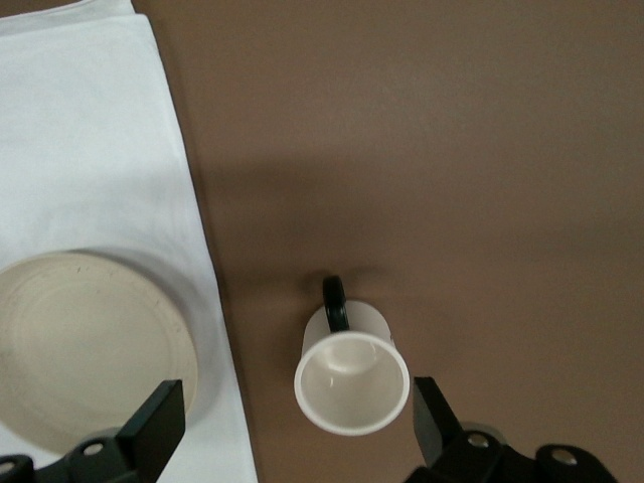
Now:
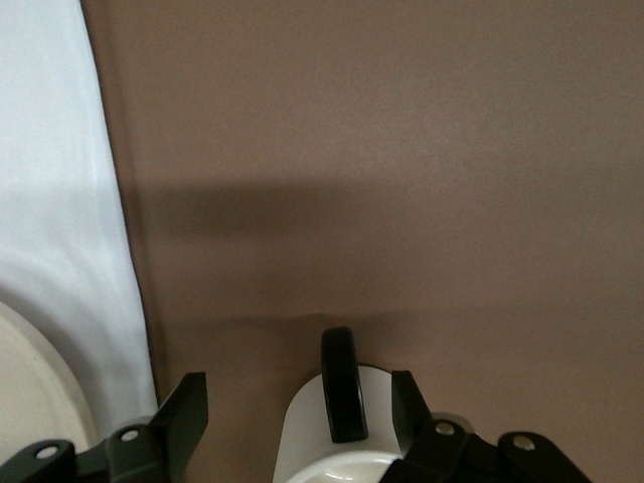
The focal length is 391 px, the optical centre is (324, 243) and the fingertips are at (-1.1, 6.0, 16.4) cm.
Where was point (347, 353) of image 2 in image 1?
[341, 287]
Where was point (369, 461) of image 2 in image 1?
[352, 337]
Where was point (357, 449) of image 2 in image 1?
[344, 332]
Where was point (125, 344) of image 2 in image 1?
[203, 288]
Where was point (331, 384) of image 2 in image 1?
[331, 302]
